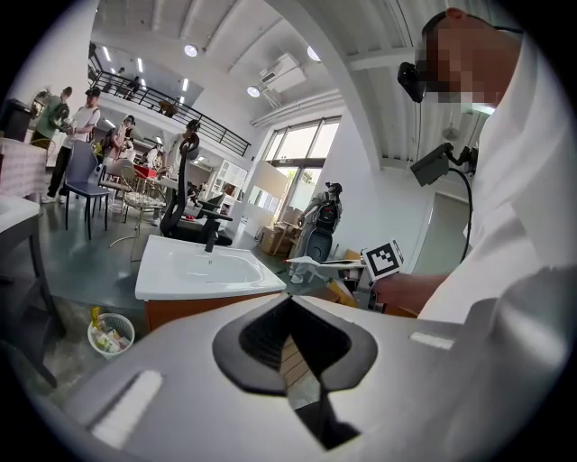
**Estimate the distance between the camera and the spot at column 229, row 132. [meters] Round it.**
5.0 m

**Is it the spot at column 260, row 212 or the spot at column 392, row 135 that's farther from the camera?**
the spot at column 260, row 212

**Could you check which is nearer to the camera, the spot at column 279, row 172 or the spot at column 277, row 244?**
the spot at column 277, row 244

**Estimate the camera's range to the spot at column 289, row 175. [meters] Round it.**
4.3 m

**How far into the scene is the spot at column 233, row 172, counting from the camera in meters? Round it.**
4.4 m

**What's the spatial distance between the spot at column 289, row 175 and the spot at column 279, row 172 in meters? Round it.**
0.8 m

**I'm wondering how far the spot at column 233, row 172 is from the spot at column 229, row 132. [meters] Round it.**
2.5 m

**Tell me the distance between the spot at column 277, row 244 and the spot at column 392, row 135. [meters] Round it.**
2.9 m

